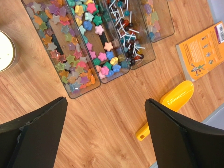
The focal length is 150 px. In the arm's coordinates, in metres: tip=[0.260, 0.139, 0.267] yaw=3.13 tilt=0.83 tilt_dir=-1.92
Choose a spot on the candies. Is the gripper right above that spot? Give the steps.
Candies: at (74, 65)
Where the gripper would land: (74, 80)
Gap right in the picture ≈ 0.001 m
Gap up in the picture ≈ 0.035 m
Picture right, in the arm's axes = (cos(yaw), sin(yaw)) = (cos(3.13), sin(3.13)) = (-1.000, 0.012)
Picture up, in the arm's axes = (-sin(yaw), cos(yaw)) = (-0.012, -1.000)
Move = gap right · picture right + gap up · picture up = 0.001 · (-1.000, 0.012) + 0.035 · (-0.012, -1.000) = (-0.001, -0.035) m
New position = tip + move = (0.260, 0.139) + (-0.001, -0.035) = (0.259, 0.104) m
Length of the move = √((-0.001)² + (-0.035)²) = 0.035 m
Lined up (within 0.02 m)? 0.035 ≥ 0.02, so no
